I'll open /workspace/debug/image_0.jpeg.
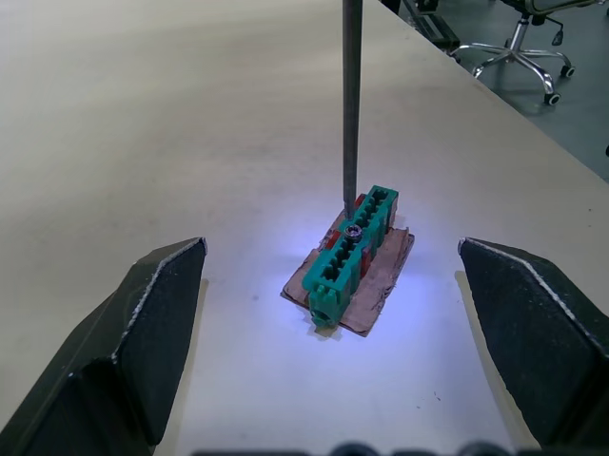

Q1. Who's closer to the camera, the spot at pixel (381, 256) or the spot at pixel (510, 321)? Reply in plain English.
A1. In this photo, of the spot at pixel (381, 256) and the spot at pixel (510, 321), the one closer to the camera is the spot at pixel (510, 321).

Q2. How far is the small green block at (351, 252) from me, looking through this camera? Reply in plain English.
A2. The camera is separated from the small green block at (351, 252) by 10.4 cm.

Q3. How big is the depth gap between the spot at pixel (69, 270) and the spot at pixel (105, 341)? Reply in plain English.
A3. Compared with the spot at pixel (105, 341), the spot at pixel (69, 270) is farther from the lens by 6.3 cm.

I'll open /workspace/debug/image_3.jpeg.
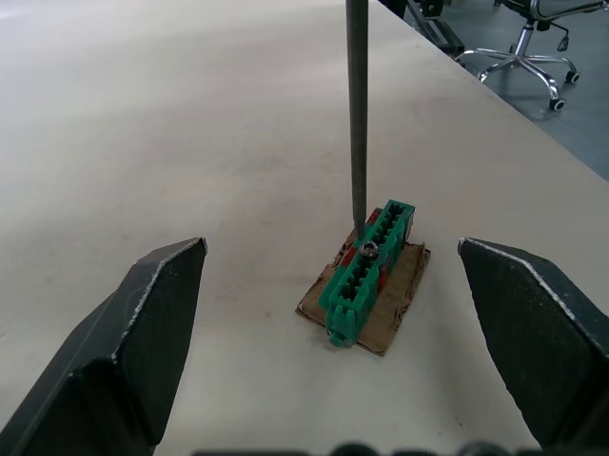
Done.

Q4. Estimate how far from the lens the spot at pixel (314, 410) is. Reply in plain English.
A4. From the look of it, the spot at pixel (314, 410) is 9.1 cm from the camera.

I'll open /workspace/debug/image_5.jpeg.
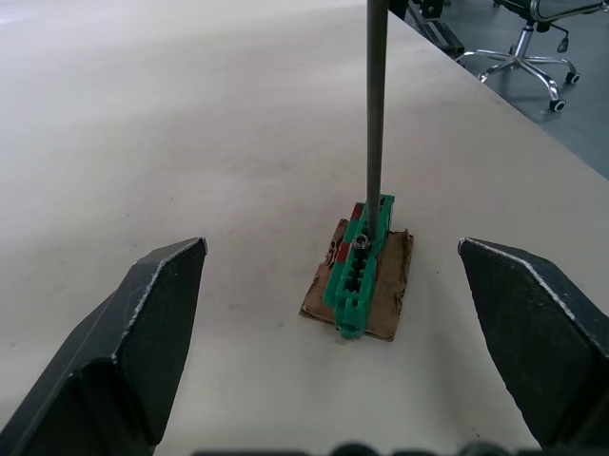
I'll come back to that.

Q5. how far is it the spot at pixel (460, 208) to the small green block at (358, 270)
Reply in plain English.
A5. A straight line from the spot at pixel (460, 208) to the small green block at (358, 270) would be 5.6 cm long.

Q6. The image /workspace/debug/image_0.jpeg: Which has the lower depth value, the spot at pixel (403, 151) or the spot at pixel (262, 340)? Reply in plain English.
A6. Of the spot at pixel (403, 151) and the spot at pixel (262, 340), the one in front from the camera's view is the spot at pixel (262, 340).

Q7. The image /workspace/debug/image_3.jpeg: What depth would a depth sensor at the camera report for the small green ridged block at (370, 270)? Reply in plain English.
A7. The range from the camera to the small green ridged block at (370, 270) is 10.2 cm.

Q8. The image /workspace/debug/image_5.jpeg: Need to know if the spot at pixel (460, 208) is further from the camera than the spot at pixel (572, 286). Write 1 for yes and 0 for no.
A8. 1

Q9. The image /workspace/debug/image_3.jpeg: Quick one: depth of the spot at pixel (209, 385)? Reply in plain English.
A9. Seen from the camera, the spot at pixel (209, 385) lies at a depth of 9.7 cm.

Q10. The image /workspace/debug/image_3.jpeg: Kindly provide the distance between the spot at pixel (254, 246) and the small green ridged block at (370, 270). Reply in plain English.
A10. A straight line from the spot at pixel (254, 246) to the small green ridged block at (370, 270) would be 4.6 cm long.

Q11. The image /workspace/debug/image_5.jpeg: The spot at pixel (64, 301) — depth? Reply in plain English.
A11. Looking through the camera, the spot at pixel (64, 301) is about 11.8 cm away.

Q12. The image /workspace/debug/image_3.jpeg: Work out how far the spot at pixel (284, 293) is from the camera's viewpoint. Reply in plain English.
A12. The camera depth at the spot at pixel (284, 293) is 11.6 cm.

